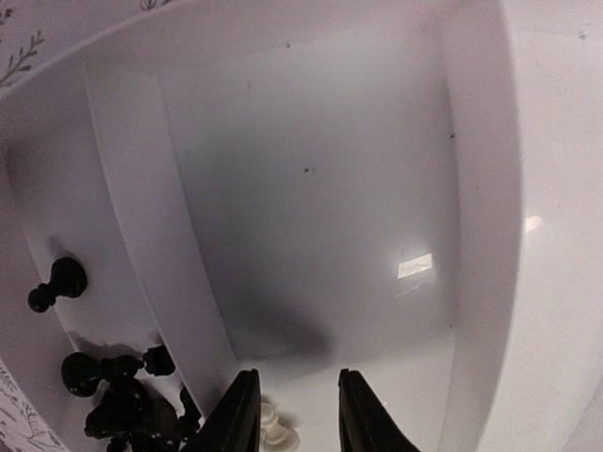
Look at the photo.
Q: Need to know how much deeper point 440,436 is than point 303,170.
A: 38 millimetres.
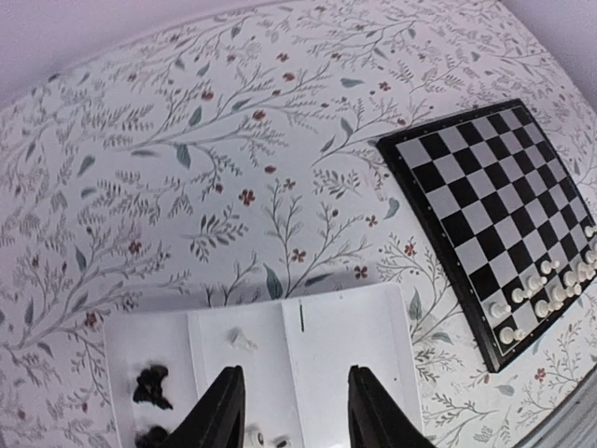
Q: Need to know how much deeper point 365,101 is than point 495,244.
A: 74 millimetres.
